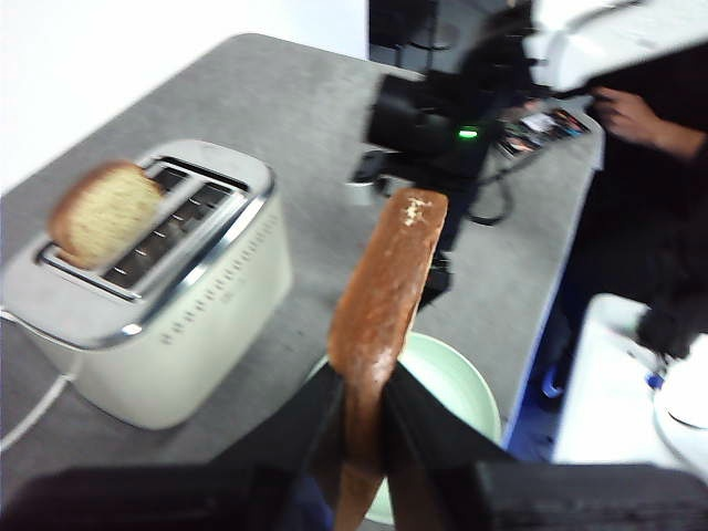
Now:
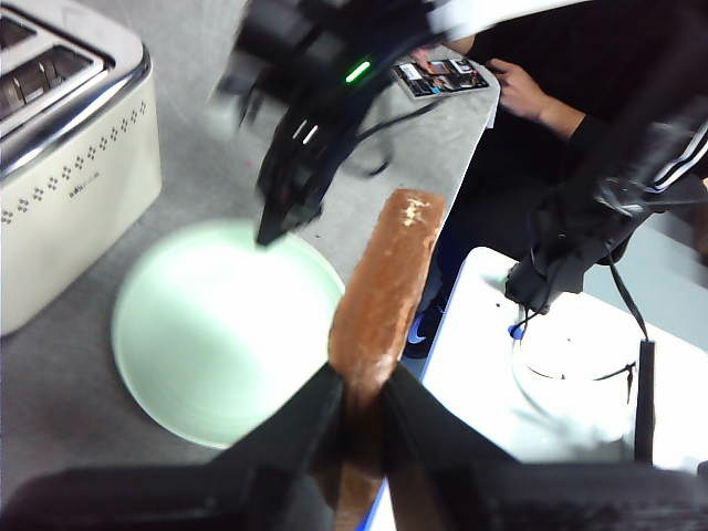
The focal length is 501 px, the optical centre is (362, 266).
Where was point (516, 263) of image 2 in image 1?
[646, 308]
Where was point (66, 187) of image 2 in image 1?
[220, 295]
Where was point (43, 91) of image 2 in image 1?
[197, 219]
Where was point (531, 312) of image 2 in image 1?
[669, 358]
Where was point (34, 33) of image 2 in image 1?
[186, 175]
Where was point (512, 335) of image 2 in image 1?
[652, 385]
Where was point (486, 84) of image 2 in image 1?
[585, 129]
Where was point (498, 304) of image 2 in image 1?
[630, 352]
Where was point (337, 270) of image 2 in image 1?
[455, 335]
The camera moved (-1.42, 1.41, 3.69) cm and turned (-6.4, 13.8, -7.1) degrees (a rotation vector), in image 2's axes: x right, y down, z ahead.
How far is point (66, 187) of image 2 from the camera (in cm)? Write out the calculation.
Same point in image 1: (220, 295)
Lens distortion: small
Corrected for the turn = (220, 295) rotated by (6.4, -13.8, 7.1) degrees = (78, 211)
Disparity in y = 211 - 187 = 24 px
Pixels from centre = 211 - 266 = -55 px
Depth = (focal length * move down - pixels from centre * move ahead) / disparity = (501 * 1.41 - (-55) * 3.69) / 24 = (706.41 - (-202.95)) / 24 = 909.36 / 24 = 37.9 cm
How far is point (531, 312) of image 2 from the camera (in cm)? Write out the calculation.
Same point in image 1: (669, 358)
Lens distortion: small
Corrected for the turn = (669, 358) rotated by (6.4, -13.8, 7.1) degrees = (510, 320)
Disparity in x = 510 - 531 = -21 px
Pixels from centre = 510 - 362 = 148 px
Depth = (focal length * move right - pixels from centre * move ahead) / disparity = (501 * (-1.42) - 148 * 3.69) / (-21) = (-711.42 - 546.12) / (-21) = -1257.54 / (-21) = 59.9 cm
